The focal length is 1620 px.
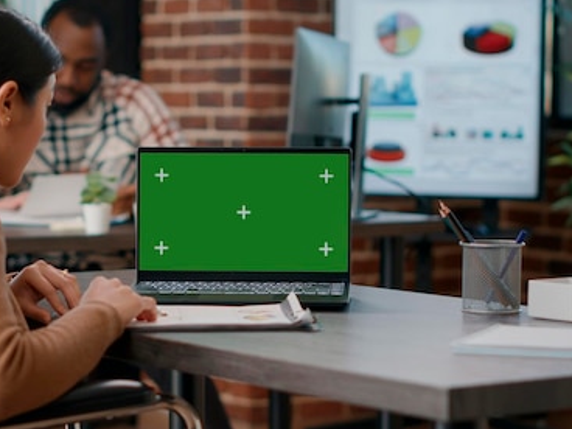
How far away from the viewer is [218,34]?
5.26m

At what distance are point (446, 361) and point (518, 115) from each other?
3050 mm

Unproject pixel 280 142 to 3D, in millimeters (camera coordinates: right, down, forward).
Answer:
(-18, -234, 5240)

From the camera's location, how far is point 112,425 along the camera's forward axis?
542cm

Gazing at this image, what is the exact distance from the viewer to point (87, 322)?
2.19 meters

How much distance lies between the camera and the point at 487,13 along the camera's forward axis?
5025 mm

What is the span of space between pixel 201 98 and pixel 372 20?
0.64m

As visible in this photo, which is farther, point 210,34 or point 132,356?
point 210,34

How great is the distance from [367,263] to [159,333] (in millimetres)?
3167

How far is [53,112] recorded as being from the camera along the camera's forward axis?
15.4ft

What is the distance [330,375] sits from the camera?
78.3 inches

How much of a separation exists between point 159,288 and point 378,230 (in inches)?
69.3

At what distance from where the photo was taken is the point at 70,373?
213 centimetres

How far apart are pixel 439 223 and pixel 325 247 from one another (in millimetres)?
1878

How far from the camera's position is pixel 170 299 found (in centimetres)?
259

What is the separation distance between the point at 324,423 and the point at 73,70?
4.98 feet

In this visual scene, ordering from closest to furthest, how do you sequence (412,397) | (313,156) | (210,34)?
(412,397) → (313,156) → (210,34)

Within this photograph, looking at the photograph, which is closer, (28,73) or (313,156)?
(28,73)

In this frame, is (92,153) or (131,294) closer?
(131,294)

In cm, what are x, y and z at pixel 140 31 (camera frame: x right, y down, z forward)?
(-51, -64, 562)

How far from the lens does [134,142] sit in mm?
4643

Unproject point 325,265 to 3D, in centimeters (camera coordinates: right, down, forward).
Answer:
(7, 8, 267)

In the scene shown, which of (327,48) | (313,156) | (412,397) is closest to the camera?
(412,397)
